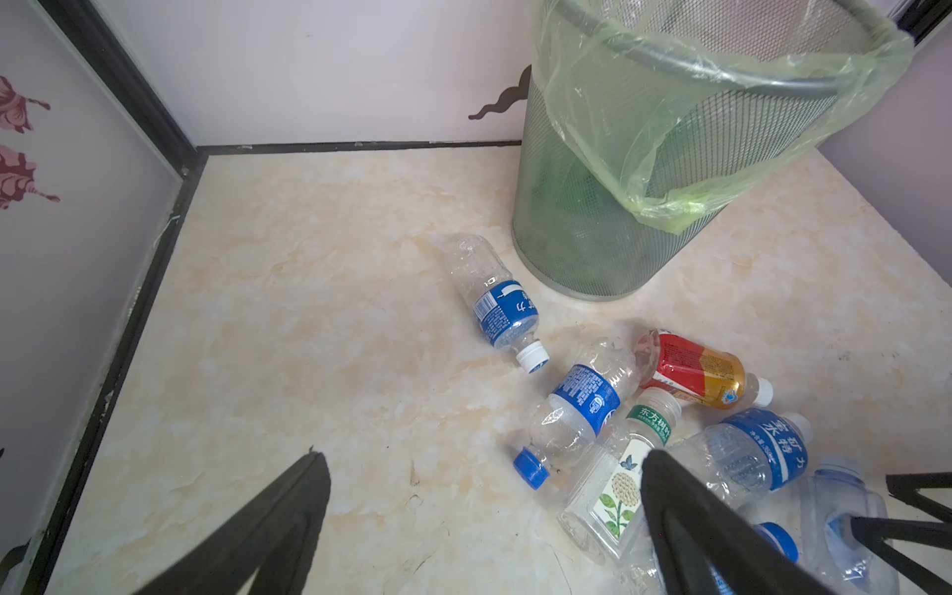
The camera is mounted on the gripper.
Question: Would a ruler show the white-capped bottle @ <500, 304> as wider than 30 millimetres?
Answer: yes

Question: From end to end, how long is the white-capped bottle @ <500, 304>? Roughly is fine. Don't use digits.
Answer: one hundred seventy-five millimetres

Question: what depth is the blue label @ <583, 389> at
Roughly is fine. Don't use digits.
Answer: three hundred nineteen millimetres

